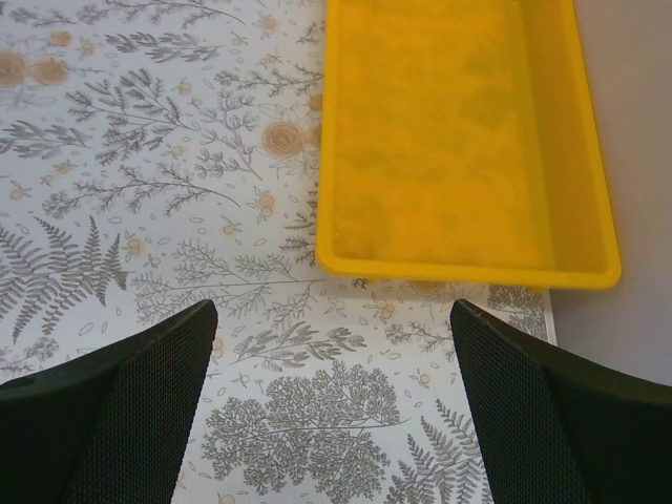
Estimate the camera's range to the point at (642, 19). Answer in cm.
I'd estimate 34.1 centimeters.
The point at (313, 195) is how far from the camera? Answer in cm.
37.8 centimeters or so.
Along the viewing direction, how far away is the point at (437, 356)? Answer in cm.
Roughly 35.2 centimeters.
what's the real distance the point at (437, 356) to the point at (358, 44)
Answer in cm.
Estimated: 32.4 centimeters.
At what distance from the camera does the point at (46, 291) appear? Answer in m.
I'd estimate 0.323 meters.
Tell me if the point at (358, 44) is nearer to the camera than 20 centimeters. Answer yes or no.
No
